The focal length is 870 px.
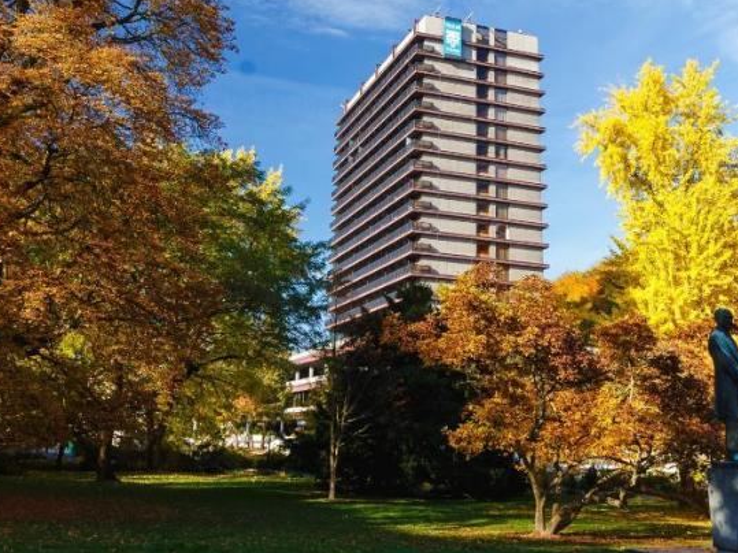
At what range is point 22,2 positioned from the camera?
19523mm

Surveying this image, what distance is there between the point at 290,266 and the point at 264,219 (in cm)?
235

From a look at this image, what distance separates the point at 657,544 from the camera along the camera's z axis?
721 inches

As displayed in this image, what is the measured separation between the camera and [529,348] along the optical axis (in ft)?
63.7

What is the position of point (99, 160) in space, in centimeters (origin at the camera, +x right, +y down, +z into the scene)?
(-541, -236, 1730)

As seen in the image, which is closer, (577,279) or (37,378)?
(37,378)

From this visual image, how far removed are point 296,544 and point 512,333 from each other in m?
6.92

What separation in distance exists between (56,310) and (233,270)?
15.7m

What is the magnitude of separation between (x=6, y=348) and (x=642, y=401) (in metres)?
13.9

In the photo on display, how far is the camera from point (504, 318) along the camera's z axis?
786 inches

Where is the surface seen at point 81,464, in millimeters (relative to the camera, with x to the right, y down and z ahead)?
(-15179, 9673, 47702)

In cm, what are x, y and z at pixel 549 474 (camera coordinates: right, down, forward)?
(422, 452, 2111)

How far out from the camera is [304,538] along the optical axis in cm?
1732

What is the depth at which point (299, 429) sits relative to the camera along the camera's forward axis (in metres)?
41.1

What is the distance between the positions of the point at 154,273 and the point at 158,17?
20.8 ft

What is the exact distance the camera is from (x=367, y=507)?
28449 mm

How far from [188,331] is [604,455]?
9470 millimetres

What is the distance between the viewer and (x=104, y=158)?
1717cm

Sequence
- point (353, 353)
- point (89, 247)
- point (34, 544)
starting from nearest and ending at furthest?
point (34, 544) → point (89, 247) → point (353, 353)

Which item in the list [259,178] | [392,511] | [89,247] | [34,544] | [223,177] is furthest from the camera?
[259,178]

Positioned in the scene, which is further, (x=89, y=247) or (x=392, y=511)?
(x=392, y=511)

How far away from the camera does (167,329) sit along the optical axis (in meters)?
18.6

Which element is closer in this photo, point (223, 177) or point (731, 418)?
point (731, 418)
